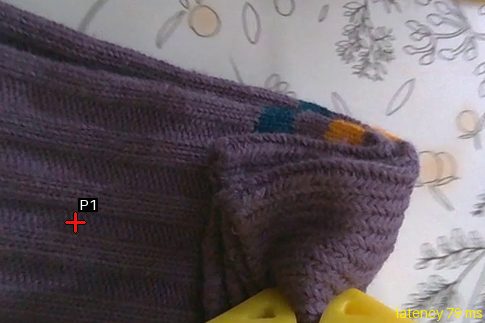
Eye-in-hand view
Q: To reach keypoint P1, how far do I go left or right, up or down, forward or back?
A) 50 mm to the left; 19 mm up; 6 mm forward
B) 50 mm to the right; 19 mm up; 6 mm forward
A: A
